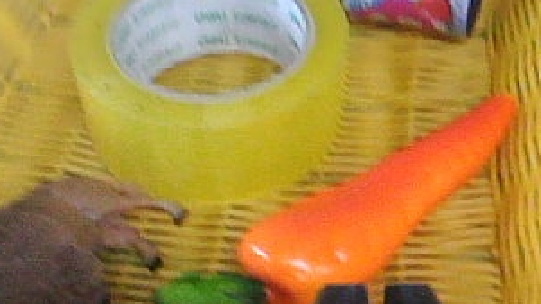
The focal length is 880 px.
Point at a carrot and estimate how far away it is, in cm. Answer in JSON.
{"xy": [340, 234], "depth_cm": 30.4}
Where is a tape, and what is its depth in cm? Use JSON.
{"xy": [232, 144], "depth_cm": 32.9}
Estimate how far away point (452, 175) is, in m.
0.340
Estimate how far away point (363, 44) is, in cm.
42.1
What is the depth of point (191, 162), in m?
0.333
